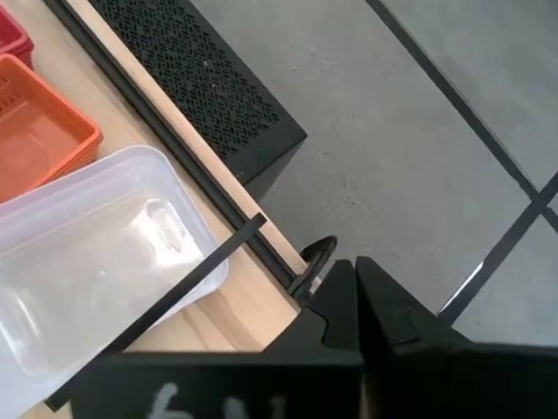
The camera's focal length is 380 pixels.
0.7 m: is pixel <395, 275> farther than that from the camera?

yep

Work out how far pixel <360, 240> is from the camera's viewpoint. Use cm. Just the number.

146.4

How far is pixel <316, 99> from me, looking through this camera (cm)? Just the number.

156.9

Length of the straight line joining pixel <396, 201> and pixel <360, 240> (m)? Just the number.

0.241

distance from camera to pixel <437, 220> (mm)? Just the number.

1561

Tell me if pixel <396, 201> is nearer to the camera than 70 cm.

nope

